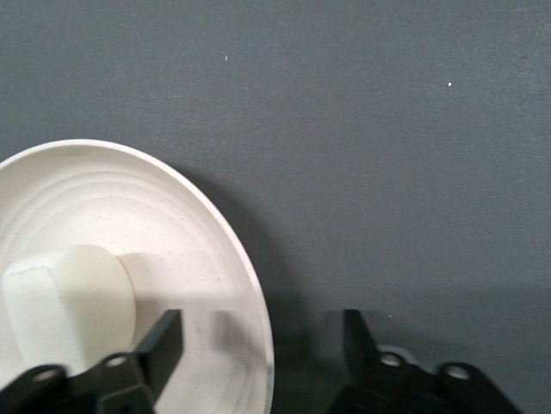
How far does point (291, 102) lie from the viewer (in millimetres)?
164

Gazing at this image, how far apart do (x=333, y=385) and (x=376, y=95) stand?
141 mm

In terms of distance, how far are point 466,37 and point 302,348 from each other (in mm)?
164

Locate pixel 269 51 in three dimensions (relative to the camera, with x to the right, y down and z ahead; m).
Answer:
(-0.004, -0.079, 0.166)

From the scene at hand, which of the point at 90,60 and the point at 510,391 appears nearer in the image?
the point at 510,391

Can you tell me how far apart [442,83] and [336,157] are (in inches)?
2.28

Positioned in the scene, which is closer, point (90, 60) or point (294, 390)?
point (294, 390)

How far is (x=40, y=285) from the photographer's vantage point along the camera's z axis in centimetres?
13.8

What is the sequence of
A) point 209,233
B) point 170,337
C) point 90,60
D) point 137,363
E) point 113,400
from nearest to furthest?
point 113,400, point 137,363, point 170,337, point 209,233, point 90,60

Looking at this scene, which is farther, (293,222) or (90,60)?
(90,60)

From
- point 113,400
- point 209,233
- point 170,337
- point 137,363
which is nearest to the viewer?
point 113,400

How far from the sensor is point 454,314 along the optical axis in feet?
0.495

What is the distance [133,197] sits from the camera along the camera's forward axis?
174 millimetres

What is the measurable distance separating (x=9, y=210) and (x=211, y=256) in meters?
0.118

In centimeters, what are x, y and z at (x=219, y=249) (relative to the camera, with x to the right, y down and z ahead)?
(-2.8, 2.0, 15.9)

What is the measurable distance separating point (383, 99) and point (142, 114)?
126 millimetres

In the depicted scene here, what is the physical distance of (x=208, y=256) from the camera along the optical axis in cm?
16.2

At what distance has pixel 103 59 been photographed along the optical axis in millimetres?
185

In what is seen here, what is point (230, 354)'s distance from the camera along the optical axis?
0.163 m

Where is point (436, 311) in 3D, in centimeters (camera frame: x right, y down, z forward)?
(7.3, 4.8, 15.2)

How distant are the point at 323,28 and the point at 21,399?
0.183 m

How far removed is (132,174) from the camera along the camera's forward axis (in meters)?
0.168

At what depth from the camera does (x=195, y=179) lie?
0.575 ft
